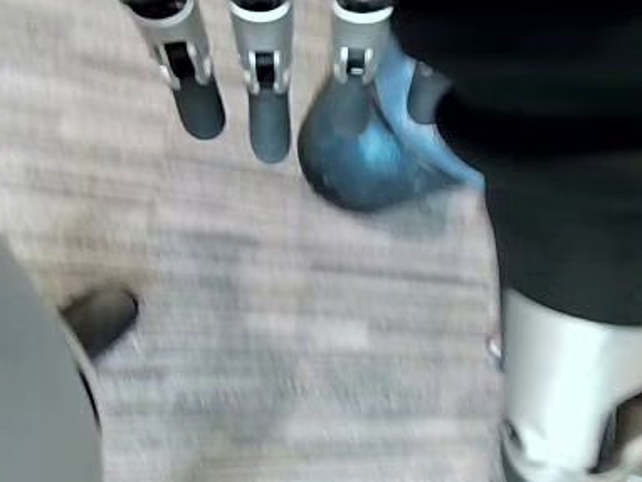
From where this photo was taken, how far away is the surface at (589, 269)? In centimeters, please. 5.9 centimeters
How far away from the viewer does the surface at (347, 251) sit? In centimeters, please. 67.2 centimeters
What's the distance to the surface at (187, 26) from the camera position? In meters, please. 0.127 meters
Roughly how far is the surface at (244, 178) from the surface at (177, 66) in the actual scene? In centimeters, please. 49.2 centimeters
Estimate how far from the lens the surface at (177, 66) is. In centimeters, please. 14.3 centimeters
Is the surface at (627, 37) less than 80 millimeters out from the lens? Yes
